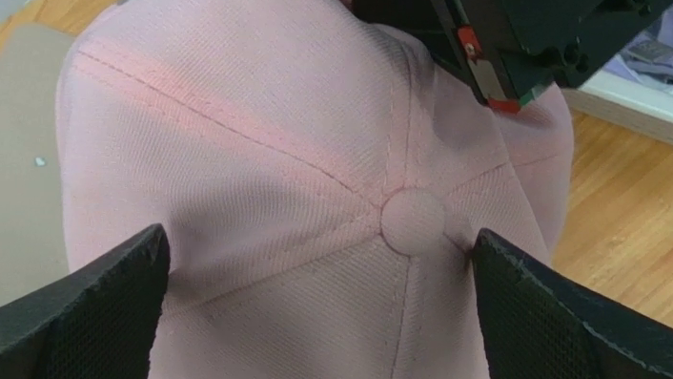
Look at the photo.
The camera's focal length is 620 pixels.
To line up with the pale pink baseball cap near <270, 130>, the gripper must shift left.
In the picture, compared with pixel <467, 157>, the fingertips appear lower.
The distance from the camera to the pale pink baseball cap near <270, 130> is 6.0 in.
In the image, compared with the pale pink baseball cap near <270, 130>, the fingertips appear lower.
